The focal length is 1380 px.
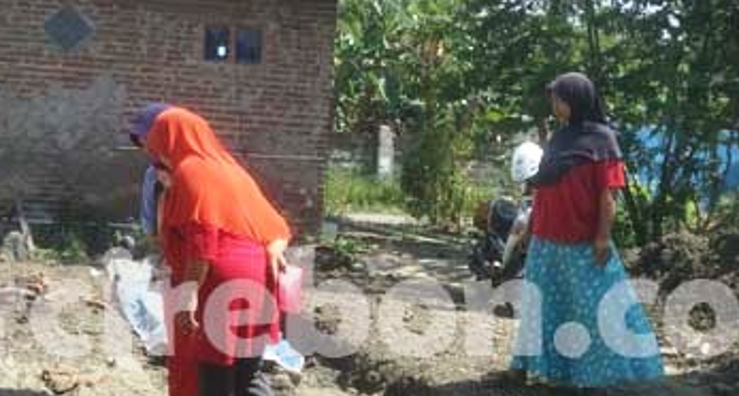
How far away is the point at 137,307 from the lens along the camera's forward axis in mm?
7828

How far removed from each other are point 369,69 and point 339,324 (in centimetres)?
1402

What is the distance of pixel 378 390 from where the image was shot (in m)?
8.21

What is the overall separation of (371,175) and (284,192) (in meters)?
7.93

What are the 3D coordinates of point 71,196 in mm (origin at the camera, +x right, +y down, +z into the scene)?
(-3117, -16, 14222)

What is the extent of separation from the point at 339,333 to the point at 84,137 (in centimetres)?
592

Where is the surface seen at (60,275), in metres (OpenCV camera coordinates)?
(-2.43, 0.61, 10.66)

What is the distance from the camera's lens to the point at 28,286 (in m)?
9.60

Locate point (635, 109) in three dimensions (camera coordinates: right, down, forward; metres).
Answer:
(2.70, -0.90, 14.44)

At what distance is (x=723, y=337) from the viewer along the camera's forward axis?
9593mm

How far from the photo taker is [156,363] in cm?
842

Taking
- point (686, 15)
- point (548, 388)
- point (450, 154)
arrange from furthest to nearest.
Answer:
1. point (450, 154)
2. point (686, 15)
3. point (548, 388)

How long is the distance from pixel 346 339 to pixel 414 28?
44.9 feet

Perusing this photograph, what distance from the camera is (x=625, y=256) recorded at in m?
12.1

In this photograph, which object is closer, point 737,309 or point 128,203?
point 737,309

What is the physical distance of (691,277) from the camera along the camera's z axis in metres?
10.8

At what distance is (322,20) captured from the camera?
14.8 m

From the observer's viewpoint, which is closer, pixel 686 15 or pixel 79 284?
pixel 79 284

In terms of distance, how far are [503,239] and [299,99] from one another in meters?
4.02

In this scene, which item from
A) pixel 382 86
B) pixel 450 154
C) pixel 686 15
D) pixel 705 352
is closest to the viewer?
pixel 705 352

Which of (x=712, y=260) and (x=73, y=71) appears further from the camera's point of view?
(x=73, y=71)

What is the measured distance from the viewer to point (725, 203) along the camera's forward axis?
14554 mm

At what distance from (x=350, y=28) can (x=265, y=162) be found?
28.6ft
